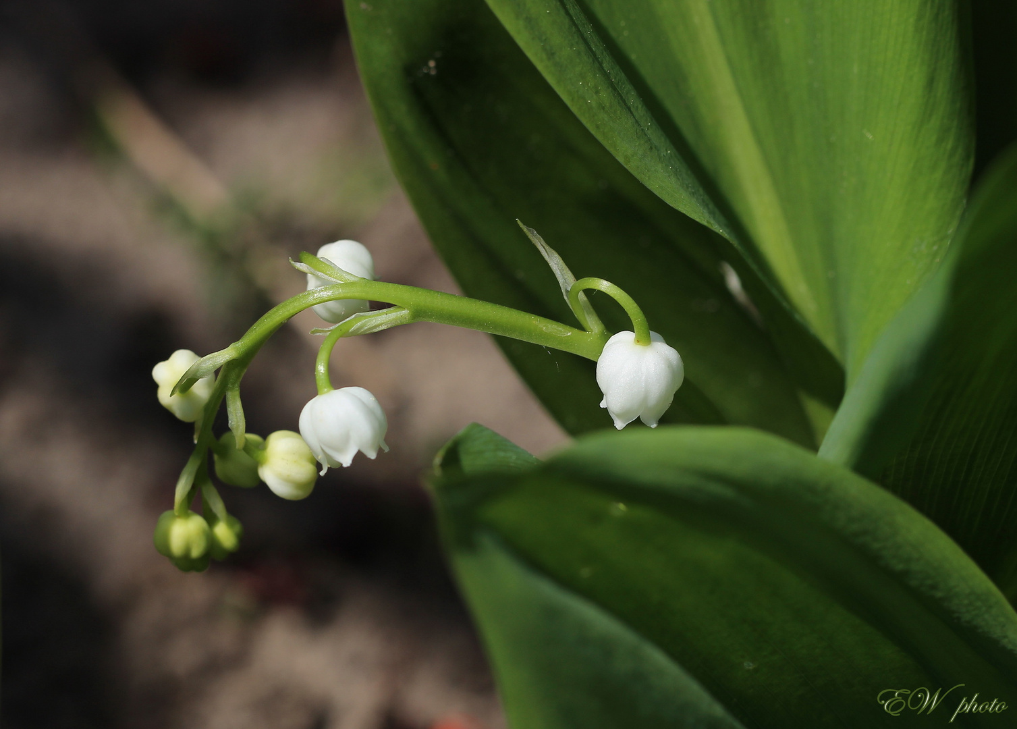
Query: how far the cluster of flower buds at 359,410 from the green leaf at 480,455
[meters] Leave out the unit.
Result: 0.013
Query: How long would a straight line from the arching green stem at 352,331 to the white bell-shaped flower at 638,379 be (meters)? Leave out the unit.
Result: 0.022
